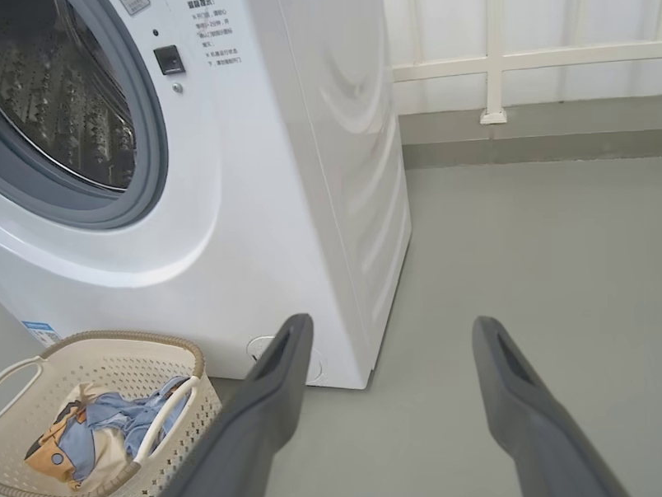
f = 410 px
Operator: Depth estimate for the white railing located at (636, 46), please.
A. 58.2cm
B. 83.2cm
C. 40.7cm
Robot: B. 83.2cm
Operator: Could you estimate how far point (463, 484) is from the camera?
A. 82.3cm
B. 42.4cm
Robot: B. 42.4cm
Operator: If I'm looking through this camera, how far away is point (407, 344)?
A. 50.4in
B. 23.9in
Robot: B. 23.9in
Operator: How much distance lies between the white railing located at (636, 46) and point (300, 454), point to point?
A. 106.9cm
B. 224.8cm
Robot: A. 106.9cm
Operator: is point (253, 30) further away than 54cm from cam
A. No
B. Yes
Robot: A. No
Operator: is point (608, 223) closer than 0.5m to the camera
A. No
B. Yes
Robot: A. No
